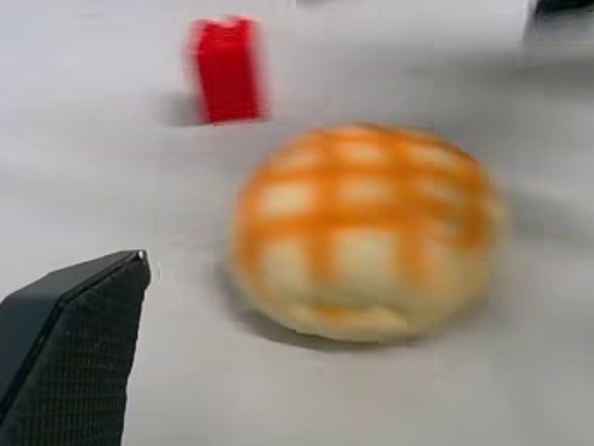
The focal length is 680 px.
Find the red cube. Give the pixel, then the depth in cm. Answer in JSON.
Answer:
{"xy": [226, 68], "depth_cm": 30.4}

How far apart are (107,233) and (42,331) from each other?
0.20 m

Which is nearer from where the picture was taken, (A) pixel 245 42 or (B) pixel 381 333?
(B) pixel 381 333

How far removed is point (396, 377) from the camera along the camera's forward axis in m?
0.20

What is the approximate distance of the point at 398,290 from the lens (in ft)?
0.63

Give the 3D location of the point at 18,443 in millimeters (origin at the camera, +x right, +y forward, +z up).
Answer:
(-25, 62, -20)

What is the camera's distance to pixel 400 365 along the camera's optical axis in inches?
7.99

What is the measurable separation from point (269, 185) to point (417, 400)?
0.267 feet

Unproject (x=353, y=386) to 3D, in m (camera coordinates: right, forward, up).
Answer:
(0.017, 0.199, -0.048)

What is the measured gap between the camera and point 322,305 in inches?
7.74

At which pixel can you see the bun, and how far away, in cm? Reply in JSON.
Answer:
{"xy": [364, 231], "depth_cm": 19.8}

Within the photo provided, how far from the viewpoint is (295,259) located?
7.83 inches

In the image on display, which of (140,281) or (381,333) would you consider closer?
(140,281)

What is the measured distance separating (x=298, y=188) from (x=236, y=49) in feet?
0.37

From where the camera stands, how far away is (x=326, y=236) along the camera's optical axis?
19.9cm

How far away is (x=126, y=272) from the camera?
9.3 cm

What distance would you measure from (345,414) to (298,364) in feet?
0.08

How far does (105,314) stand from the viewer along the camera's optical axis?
3.35 inches
